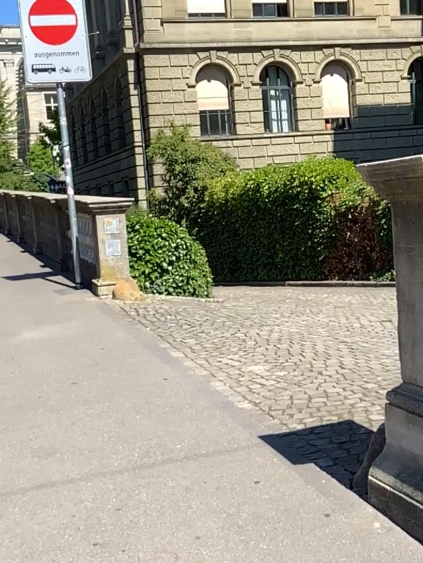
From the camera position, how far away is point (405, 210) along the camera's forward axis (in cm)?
334

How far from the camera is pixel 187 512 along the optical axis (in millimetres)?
3606

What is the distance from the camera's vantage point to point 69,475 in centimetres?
418

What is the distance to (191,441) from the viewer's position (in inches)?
173

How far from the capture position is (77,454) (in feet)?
14.6

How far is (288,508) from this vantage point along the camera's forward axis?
11.6 feet
